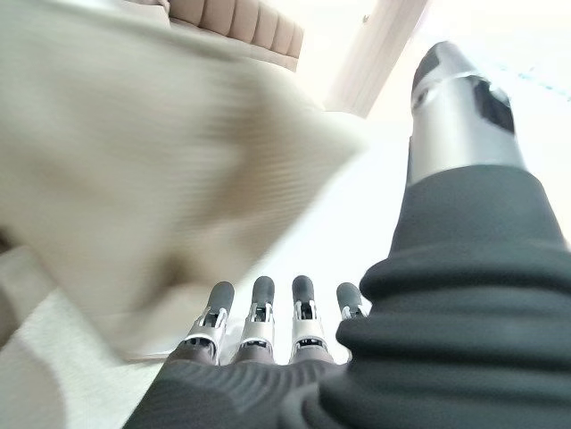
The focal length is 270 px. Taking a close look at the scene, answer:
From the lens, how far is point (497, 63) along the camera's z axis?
6.412ft

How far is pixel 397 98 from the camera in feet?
7.780

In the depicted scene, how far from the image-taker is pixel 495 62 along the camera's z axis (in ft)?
6.417

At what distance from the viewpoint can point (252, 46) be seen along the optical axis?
1499mm

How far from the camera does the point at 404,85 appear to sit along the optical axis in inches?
90.83
